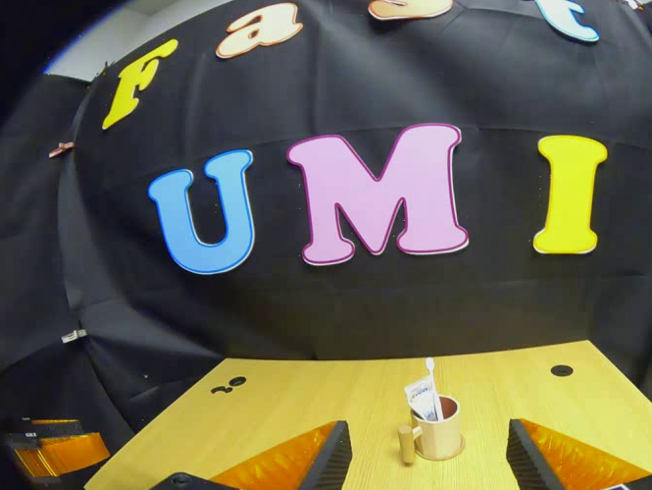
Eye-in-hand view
How far away from the viewer does the thin round coaster @ (440,457) sit?
Answer: 35.2 cm
Depth check: which is nearer the camera, the point at (457,253) or the point at (226,266)?
Answer: The point at (457,253)
Order the point at (465,308) and the point at (636,405) by distance to the camera: which is closest?
Answer: The point at (636,405)
How far is the point at (341,408) from me, looking through this camera?
Answer: 57.4 cm
the depth at the point at (152,214)?
Answer: 78.5 cm
How far is the point at (314,159) from me, looking through this camera?
Answer: 65.4 cm
How far does the point at (226,266) sit from the thin round coaster @ (440,457)?
Answer: 65.5 cm
how far is the point at (636,405) from the point at (314,159) in real life
Answer: 86.3 cm
